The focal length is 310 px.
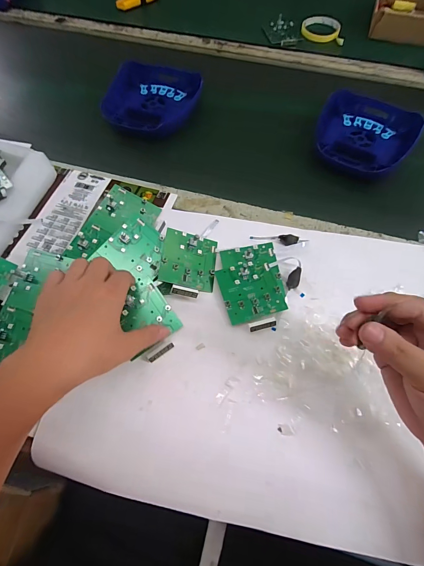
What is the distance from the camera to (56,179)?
50.3 centimetres

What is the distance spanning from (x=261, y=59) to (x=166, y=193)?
0.41 metres

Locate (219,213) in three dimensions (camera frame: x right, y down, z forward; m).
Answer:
(0.012, -0.107, 0.476)

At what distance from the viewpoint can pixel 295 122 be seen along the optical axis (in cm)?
67.6

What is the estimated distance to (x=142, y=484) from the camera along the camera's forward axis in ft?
1.03

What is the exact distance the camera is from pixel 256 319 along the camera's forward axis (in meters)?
0.38

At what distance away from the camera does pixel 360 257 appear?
0.44 metres

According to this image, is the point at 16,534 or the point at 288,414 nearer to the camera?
the point at 288,414

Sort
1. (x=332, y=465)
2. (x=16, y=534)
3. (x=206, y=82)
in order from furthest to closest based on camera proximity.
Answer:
1. (x=206, y=82)
2. (x=16, y=534)
3. (x=332, y=465)

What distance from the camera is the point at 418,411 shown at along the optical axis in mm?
244

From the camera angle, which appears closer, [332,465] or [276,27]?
[332,465]

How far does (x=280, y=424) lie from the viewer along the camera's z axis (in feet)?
1.10

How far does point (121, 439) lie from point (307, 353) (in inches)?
9.10

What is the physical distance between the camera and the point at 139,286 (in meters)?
0.39

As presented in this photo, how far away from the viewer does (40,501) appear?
16.68 inches

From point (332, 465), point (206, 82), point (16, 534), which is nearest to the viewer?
point (332, 465)

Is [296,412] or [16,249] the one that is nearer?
[296,412]

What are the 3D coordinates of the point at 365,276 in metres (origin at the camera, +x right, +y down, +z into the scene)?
(0.214, -0.009, 0.428)

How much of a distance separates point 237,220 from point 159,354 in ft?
0.76

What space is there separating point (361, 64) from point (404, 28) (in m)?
0.12

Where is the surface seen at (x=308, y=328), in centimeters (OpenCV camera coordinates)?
(12.1, 5.7, 38.5)

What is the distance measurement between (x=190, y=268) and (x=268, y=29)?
665 millimetres

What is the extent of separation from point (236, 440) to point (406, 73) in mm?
768
